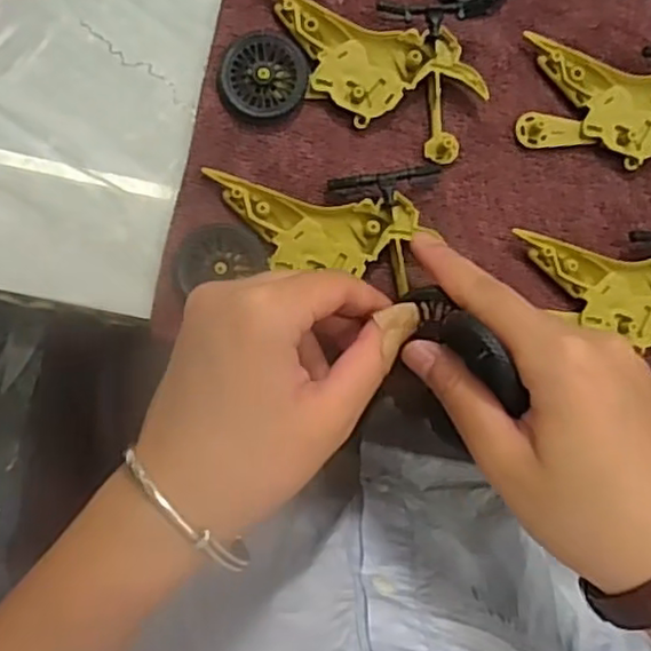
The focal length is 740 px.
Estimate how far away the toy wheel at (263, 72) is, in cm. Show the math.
Edges: (217, 76), (309, 76)
True size ≈ 4.0 cm
Size in the image = 309 - 217 = 92 px
Depth = focal length × true size / size in the image = 740 × 4.0 / 92 = 32.2 cm
